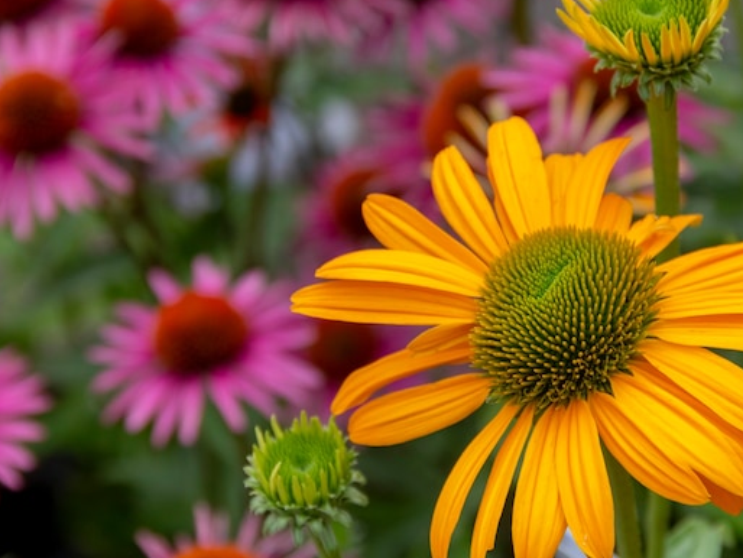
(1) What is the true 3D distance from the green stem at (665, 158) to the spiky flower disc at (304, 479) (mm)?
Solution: 100 millimetres
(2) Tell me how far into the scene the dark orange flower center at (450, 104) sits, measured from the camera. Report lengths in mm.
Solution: 642 millimetres
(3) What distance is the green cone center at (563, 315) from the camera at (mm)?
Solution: 370 millimetres
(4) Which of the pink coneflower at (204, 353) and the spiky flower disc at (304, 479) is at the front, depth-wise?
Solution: the spiky flower disc
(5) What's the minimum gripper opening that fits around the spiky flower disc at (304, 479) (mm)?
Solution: 23 millimetres
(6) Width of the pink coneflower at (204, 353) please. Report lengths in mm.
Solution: 72 millimetres
